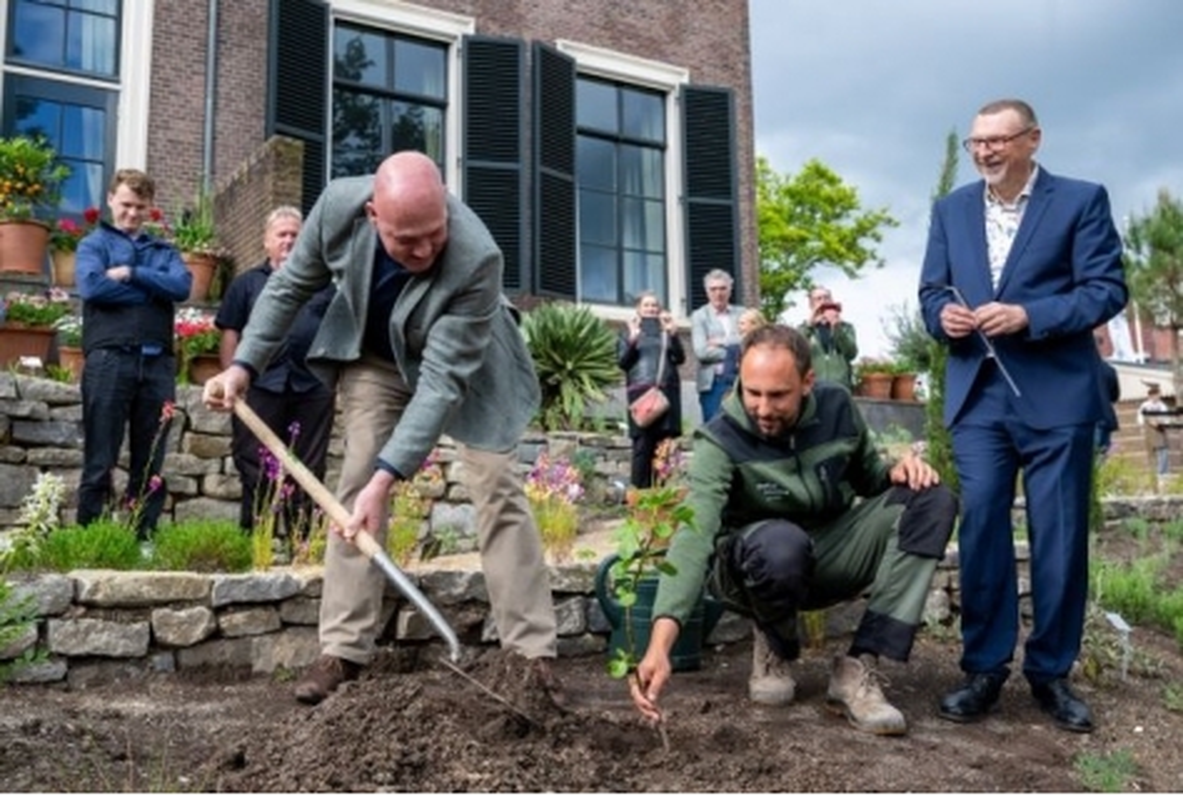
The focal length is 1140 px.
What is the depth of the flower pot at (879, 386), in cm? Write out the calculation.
Endpoints: (860, 386), (893, 386)
True size ≈ 35.3 cm
Size in pixels = 893 - 860 = 33 px
Distance from the camera = focal length * true size / size in pixels = 1140 * 35.3 / 33 = 1219.5 cm
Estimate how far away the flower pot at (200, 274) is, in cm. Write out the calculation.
Endpoints: (200, 252), (200, 302)
True size ≈ 34.9 cm
Size in pixels = 302 - 252 = 50 px
Distance from the camera = focal length * true size / size in pixels = 1140 * 34.9 / 50 = 795.7 cm
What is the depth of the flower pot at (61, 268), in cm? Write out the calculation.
Endpoints: (63, 250), (62, 287)
True size ≈ 25.1 cm
Size in pixels = sqrt((63 - 62)^2 + (287 - 250)^2) = 37 px
Distance from the camera = focal length * true size / size in pixels = 1140 * 25.1 / 37 = 773.4 cm
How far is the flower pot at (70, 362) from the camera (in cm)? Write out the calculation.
Endpoints: (70, 346), (70, 382)
True size ≈ 20.6 cm
Size in pixels = 382 - 346 = 36 px
Distance from the camera = focal length * true size / size in pixels = 1140 * 20.6 / 36 = 652.3 cm
